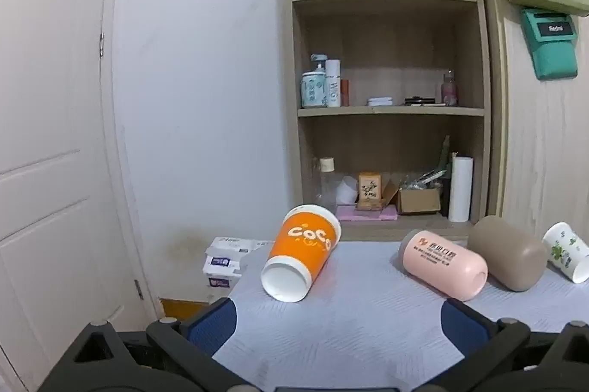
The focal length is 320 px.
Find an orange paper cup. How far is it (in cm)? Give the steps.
Position in the image: (308, 235)
Opposite edges: (276, 239), (322, 266)
Span in the image = √((322 − 276)² + (266 − 239)²) = 53 px
True span ≈ 7.1 cm
Distance from the camera = focal length × true span ÷ span in the image = 320 × 7.1 ÷ 53 = 42.9 cm
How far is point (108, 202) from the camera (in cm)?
109.7
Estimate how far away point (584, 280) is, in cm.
37.2
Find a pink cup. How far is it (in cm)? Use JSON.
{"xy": [451, 268], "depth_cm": 35.9}
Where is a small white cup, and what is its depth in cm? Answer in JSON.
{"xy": [570, 254], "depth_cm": 37.3}
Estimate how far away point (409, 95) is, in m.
0.97
